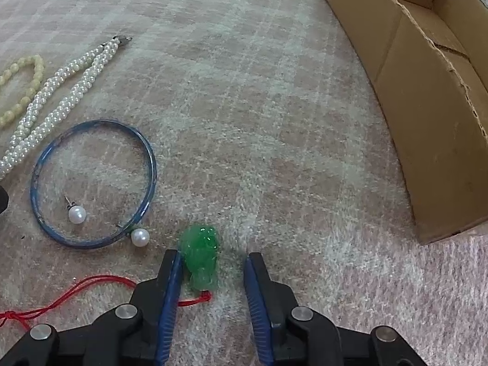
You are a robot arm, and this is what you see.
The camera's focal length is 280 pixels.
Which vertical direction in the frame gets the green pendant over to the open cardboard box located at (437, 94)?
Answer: up
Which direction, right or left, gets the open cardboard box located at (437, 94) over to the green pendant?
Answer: left
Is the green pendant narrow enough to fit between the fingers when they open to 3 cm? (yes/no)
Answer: yes
